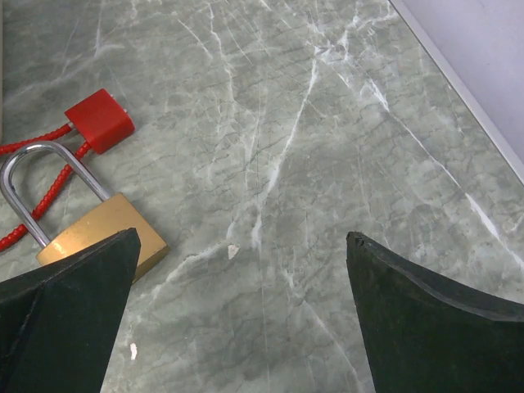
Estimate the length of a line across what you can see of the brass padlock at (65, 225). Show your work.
True span ~ 4.6 cm
Endpoints: (42, 246), (105, 190)
Span in the image = sqrt((105 - 42)**2 + (246 - 190)**2) = 84 px
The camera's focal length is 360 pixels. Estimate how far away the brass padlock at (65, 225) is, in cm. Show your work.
Depth = focal length * true span / span in the image = 360 * 4.6 / 84 = 19.7 cm
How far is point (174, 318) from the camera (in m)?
0.191
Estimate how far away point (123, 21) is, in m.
0.297
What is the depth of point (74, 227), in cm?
19.4
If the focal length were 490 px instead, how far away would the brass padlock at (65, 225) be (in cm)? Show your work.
Depth = focal length * true span / span in the image = 490 * 4.6 / 84 = 26.8 cm
